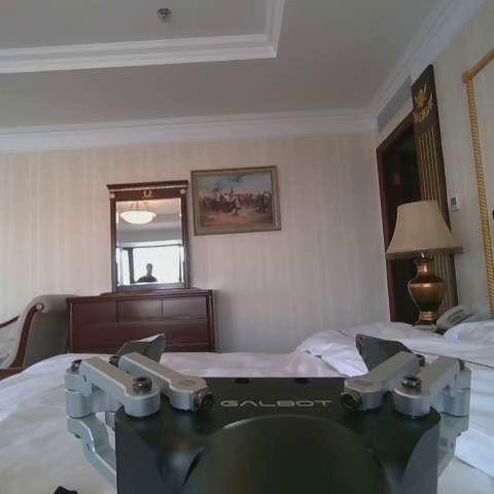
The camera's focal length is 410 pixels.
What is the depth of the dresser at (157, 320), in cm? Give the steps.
Real span ~ 111.4 cm
Edges: (69, 322), (213, 319)
Apparent span = sqrt((213 - 69)**2 + (322 - 319)**2) = 144 px
Depth = focal length * real span / apparent span = 410 * 111.4 / 144 = 317.2 cm
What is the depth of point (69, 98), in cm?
318.7
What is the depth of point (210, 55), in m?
2.796
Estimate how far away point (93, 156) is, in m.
3.704
